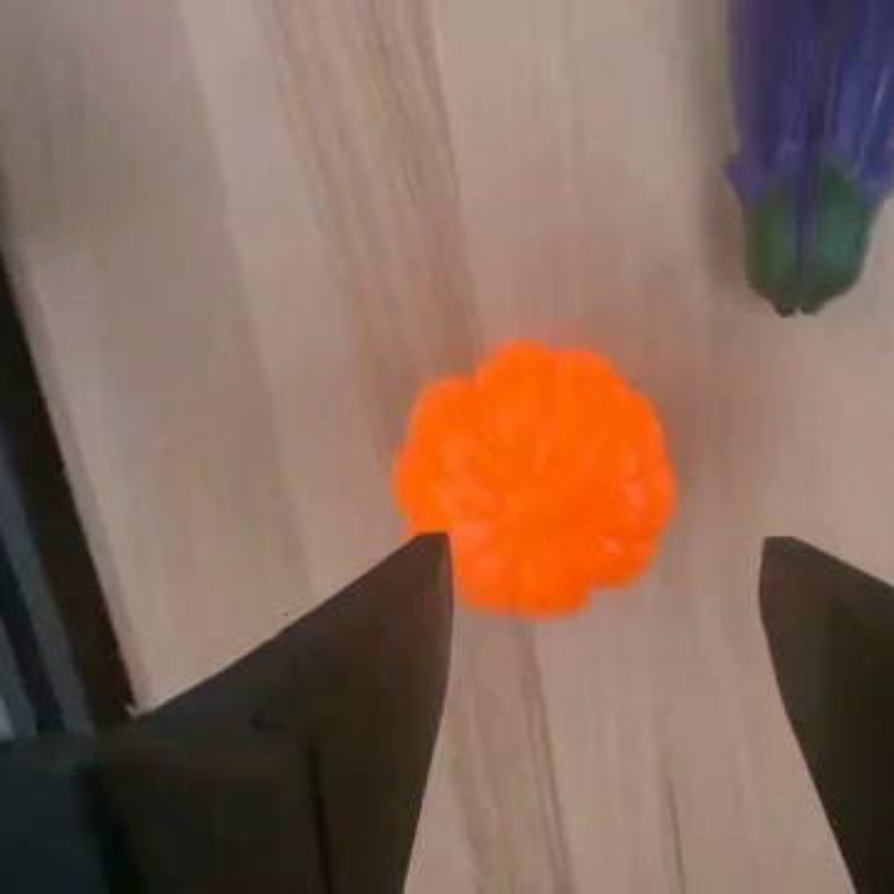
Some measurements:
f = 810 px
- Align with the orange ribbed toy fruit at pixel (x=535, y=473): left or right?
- Looks like left.
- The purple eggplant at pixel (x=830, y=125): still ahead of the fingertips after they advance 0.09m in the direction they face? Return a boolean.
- False
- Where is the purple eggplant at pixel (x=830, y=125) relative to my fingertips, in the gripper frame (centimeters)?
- It's 3.5cm to the right, 5.8cm up and 4.1cm forward.
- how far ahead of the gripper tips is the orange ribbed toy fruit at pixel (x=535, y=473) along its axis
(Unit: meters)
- 0.028m forward.
